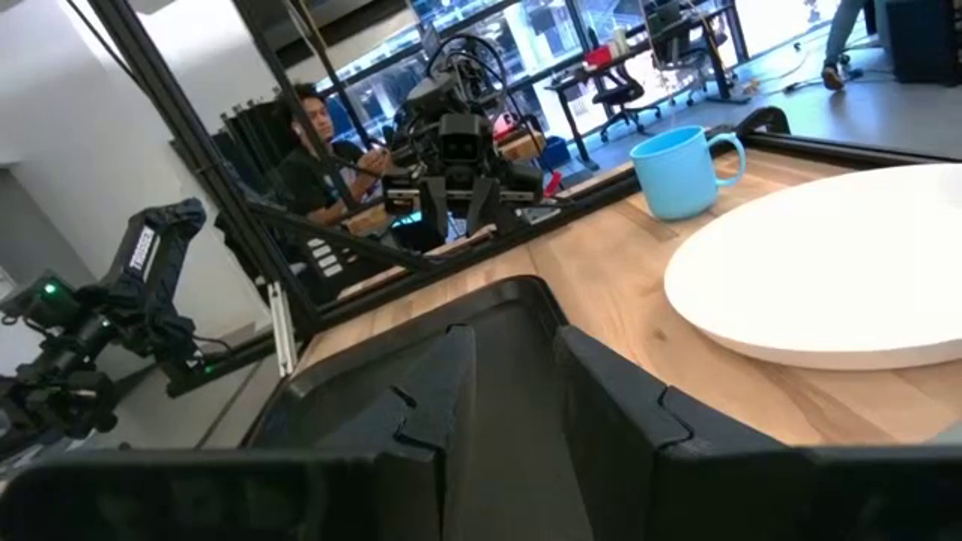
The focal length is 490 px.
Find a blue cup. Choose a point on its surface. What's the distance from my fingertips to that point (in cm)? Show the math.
Where the fingertips would meet: at (527, 353), depth ≈ 10.9 cm
Blue cup: at (680, 181), depth ≈ 56.3 cm
Forward = object depth - fingertip depth = 56.3 - 10.9 = 45.4 cm
Right of the fingertips ≈ 22.0 cm
Down from the fingertips ≈ -12.1 cm
Total distance = √(forward² + right² + down²) = √(45.4² + 22.0² + (-12.1)²) = 51.9 cm
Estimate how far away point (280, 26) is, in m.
3.457
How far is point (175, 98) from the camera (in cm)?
70.0
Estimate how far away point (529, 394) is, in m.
0.411
